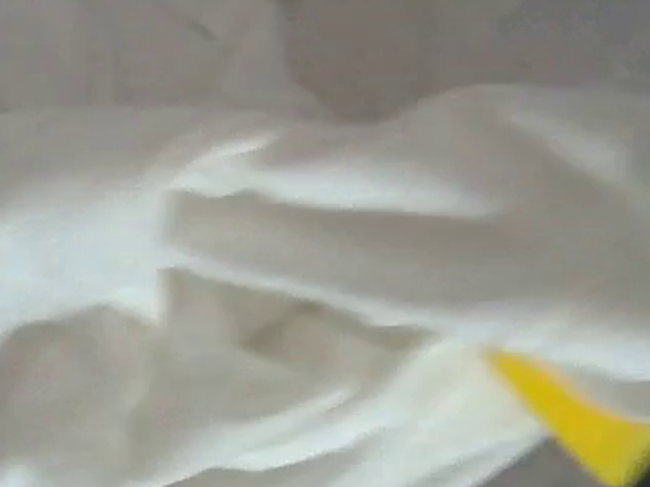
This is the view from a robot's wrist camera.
What depth does the camera see point <373, 443> at? [centimeters] Answer in JSON.
Answer: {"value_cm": 17.6}
Which object has the greater depth, point <88, 412> or point <593, 88>? Answer in JSON.
Answer: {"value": "point <593, 88>"}
I'd like to know how much farther point <357, 82> is than point <9, 13> from where the camera is. [centimeters] Answer in JSON.
Answer: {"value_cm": 11.4}
